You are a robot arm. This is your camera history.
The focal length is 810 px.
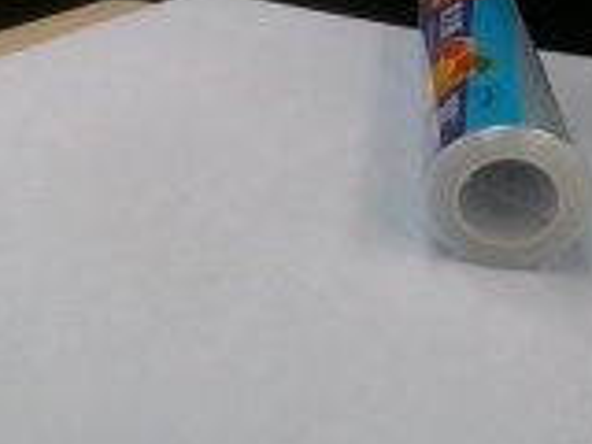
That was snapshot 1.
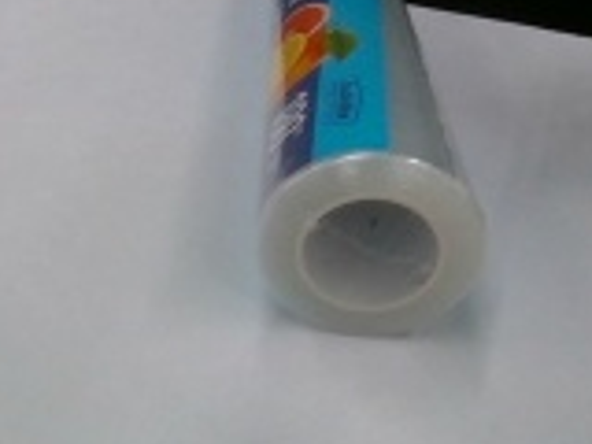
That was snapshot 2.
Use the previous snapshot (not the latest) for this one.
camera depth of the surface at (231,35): 571mm
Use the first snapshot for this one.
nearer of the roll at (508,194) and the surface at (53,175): The roll at (508,194)
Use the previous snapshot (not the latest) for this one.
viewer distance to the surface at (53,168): 377mm
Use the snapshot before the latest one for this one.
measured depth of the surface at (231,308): 290mm
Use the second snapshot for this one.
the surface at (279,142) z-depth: 230mm
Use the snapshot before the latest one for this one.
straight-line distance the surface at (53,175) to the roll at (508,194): 201mm
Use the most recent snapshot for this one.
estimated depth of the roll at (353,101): 227mm
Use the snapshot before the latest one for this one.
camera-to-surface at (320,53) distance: 538mm
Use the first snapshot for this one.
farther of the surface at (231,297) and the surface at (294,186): The surface at (294,186)
